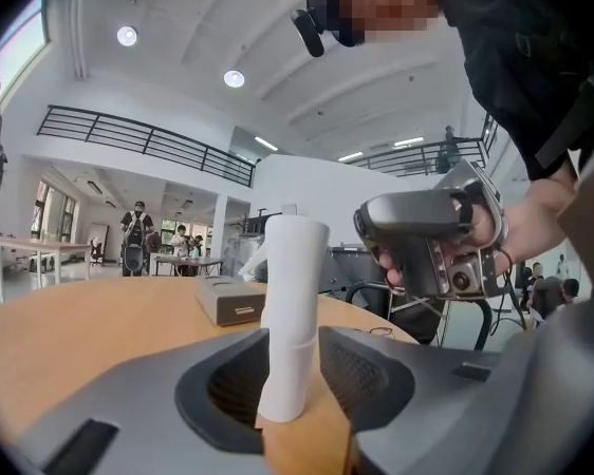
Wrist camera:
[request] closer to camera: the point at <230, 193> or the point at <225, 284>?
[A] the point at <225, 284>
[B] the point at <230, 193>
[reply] [A]
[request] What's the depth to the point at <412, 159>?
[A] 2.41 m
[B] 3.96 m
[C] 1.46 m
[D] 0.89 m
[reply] [B]
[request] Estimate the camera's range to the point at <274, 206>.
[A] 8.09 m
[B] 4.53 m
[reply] [B]
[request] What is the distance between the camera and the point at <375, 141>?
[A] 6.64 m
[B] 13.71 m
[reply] [A]
